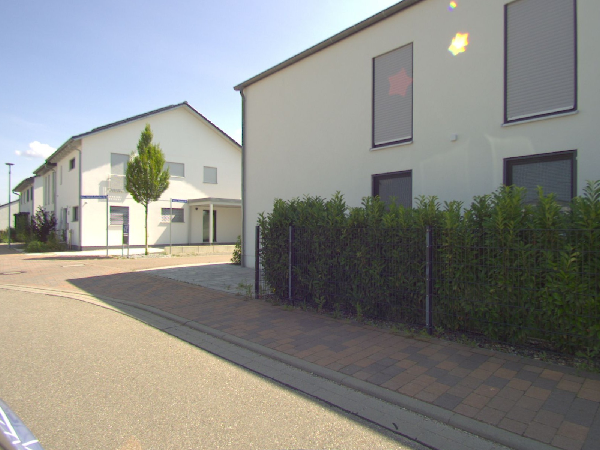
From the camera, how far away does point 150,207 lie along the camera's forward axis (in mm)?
23128

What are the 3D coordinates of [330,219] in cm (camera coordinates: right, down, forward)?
(48, -8, 593)

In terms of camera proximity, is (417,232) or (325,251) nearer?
(417,232)

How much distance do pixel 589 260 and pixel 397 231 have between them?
2089 mm

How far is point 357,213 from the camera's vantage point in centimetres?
560

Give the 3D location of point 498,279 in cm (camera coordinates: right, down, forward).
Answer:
(223, 60, 423)

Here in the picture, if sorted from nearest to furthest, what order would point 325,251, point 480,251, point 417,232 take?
point 480,251 < point 417,232 < point 325,251

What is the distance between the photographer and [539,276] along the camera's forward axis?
3976mm

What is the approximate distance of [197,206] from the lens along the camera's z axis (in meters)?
23.7

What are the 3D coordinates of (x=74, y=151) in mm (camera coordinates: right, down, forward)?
(-13463, -4241, 22206)

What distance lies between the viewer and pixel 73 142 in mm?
20304

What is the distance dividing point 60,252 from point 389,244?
69.4ft

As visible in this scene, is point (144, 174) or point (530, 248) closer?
point (530, 248)

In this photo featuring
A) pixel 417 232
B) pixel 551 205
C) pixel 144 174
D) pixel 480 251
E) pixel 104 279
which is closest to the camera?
pixel 551 205

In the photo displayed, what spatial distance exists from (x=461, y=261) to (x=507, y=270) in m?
0.50

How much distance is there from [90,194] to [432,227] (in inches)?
832

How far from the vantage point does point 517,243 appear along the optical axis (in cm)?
413

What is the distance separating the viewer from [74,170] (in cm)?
2213

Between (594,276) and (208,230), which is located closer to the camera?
(594,276)

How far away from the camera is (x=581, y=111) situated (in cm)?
584

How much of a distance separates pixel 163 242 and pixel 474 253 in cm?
2202

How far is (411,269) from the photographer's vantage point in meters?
5.01

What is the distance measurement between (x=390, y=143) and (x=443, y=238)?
425 centimetres
